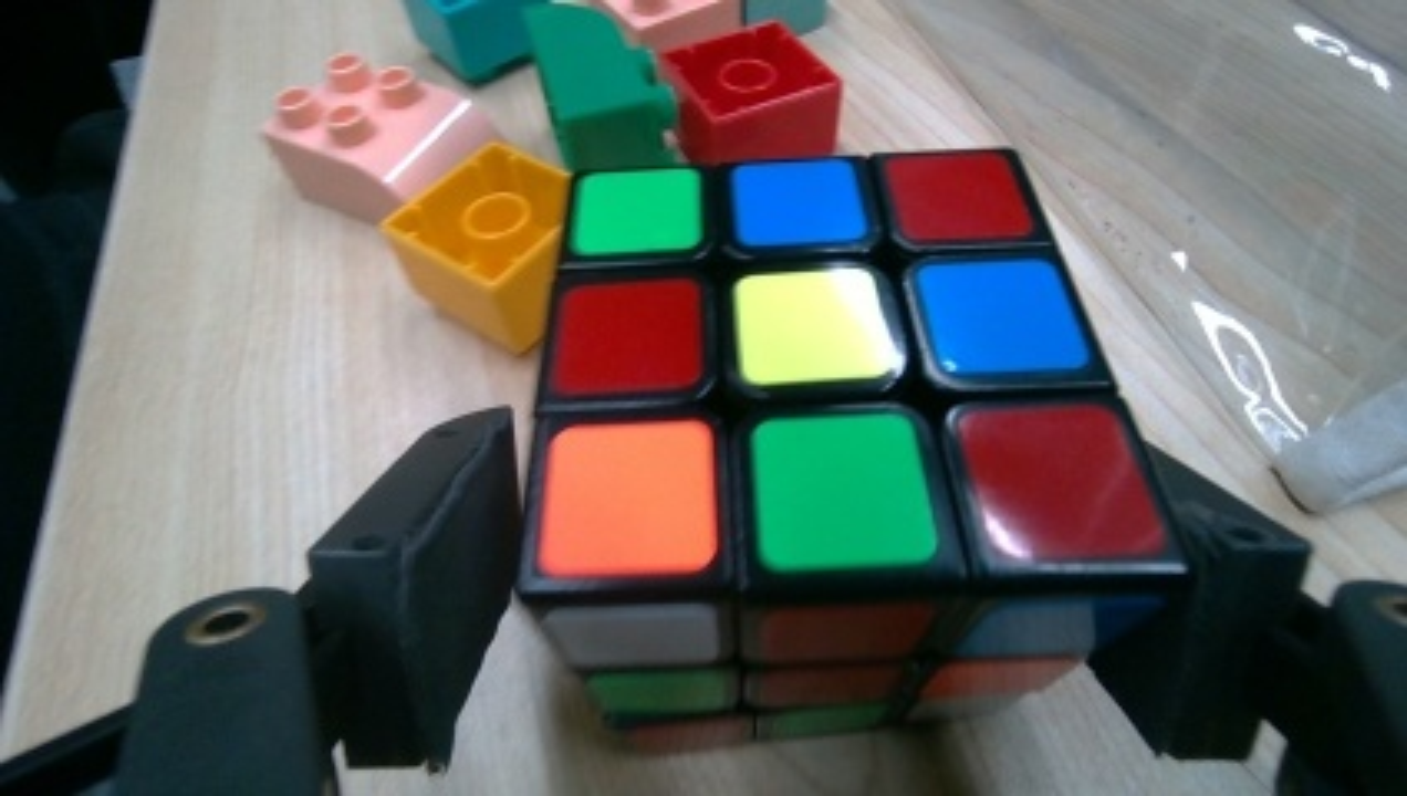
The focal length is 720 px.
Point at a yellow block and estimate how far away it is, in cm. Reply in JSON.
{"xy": [482, 240], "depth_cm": 13.5}
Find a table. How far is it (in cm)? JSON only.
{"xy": [250, 399], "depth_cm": 14.3}
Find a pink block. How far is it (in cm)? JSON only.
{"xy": [356, 134], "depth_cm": 15.7}
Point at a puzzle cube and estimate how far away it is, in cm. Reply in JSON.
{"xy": [814, 383], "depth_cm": 6.8}
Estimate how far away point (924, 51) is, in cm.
20.3
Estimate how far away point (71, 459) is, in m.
0.137
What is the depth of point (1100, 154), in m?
0.173
